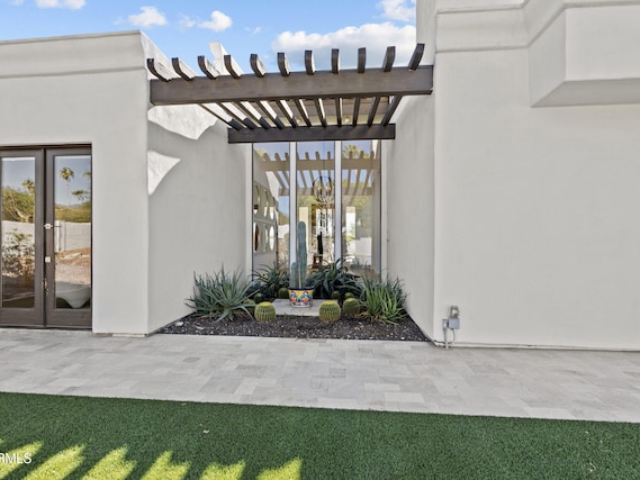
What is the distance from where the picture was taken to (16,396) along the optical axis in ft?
10.9

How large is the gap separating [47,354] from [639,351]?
770 centimetres

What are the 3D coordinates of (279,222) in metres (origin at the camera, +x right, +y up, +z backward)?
(-1.11, 0.49, -9.83)

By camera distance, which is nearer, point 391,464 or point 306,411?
point 391,464

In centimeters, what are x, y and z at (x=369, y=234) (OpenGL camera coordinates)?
(130, 15, -949)

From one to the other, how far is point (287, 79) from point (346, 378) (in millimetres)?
4235

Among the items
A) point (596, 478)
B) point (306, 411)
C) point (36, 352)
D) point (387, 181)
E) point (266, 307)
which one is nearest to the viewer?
point (596, 478)

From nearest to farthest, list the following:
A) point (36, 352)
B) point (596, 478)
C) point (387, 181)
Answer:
point (596, 478)
point (36, 352)
point (387, 181)

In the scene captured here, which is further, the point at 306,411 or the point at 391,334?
the point at 391,334

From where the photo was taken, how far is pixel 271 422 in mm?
2913

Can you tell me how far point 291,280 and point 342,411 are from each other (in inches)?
181

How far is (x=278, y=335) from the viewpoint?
18.5 feet

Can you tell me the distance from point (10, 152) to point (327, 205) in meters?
6.47

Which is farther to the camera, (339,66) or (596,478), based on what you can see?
(339,66)

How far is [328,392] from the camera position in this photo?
11.5 feet

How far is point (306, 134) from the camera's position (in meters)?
7.55

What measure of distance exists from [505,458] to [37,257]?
21.9 ft

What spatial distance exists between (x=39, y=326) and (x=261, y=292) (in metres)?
4.36

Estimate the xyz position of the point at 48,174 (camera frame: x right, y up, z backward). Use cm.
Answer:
(-431, 104, -562)

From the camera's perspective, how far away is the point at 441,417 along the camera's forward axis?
3042 millimetres

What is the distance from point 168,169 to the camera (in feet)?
19.5

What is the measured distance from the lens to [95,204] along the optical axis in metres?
5.42

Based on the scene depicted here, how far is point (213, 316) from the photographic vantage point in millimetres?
6503
